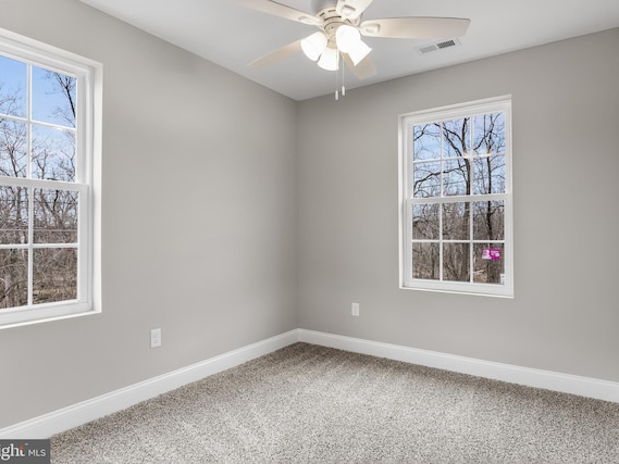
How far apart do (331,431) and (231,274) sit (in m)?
1.63

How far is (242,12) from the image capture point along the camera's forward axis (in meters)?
2.55

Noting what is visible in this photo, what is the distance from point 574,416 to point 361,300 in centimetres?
187

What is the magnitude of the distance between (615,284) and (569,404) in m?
0.88

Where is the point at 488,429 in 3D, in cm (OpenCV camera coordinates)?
(107, 118, 229)

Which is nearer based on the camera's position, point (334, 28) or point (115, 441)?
point (334, 28)

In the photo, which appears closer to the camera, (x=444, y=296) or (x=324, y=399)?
(x=324, y=399)

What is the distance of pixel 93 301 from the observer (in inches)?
102

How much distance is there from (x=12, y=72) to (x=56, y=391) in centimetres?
186

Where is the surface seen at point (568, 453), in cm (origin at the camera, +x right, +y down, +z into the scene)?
(137, 118, 203)

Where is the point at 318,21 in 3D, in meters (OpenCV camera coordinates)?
(0.04, -1.00, 1.86)

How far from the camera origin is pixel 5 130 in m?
2.28

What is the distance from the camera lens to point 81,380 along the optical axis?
2.44 meters

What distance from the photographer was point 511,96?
3004 mm

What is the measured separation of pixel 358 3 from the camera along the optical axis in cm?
168

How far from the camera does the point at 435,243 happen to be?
3460 mm

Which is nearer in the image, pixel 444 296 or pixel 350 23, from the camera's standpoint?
pixel 350 23

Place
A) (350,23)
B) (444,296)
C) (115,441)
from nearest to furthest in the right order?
(350,23), (115,441), (444,296)

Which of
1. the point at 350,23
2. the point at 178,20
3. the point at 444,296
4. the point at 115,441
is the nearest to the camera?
the point at 350,23

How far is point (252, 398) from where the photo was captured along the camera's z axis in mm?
2779

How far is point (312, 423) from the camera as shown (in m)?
2.41

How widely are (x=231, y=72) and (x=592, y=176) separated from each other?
295 cm

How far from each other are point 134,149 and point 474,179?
8.74 feet
